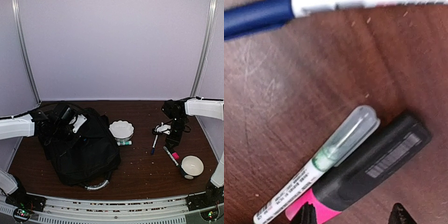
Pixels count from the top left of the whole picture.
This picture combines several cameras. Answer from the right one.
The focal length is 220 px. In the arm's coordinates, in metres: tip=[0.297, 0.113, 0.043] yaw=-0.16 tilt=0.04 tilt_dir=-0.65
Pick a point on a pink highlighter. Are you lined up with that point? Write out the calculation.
Pink highlighter: pixel (364, 169)
Where the gripper would land: (350, 179)
Error right in the image ≈ 0.008 m
Error up in the image ≈ 0.006 m
Image right, in the arm's axes = (cos(yaw), sin(yaw)) = (cos(-0.16), sin(-0.16)) = (0.987, -0.159)
Image up, in the arm's axes = (-sin(yaw), cos(yaw)) = (0.159, 0.987)
Move = error right * image right + error up * image up = 0.008 * (0.987, -0.159) + 0.006 * (0.159, 0.987) = (0.009, 0.005) m
Goal = tip + move = (0.297, 0.113) + (0.009, 0.005) = (0.306, 0.118) m
Distance to move = sqrt(0.009^2 + 0.005^2) = 0.010 m
Lined up (within 0.02 m)? 0.010 < 0.02, so yes
